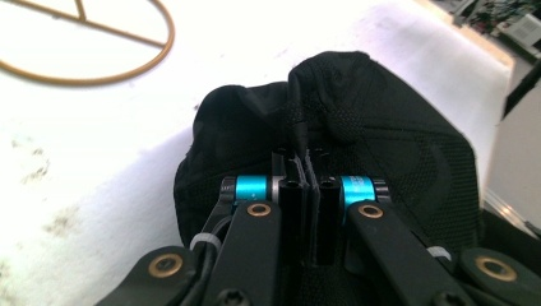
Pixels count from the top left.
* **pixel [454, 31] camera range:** 0.519 metres
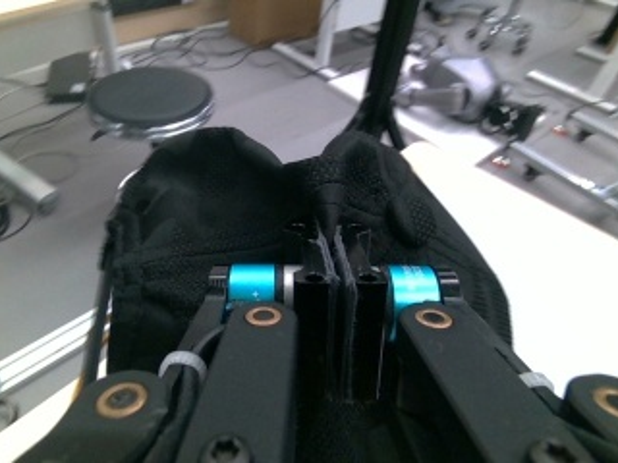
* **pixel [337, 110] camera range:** 2.262 metres
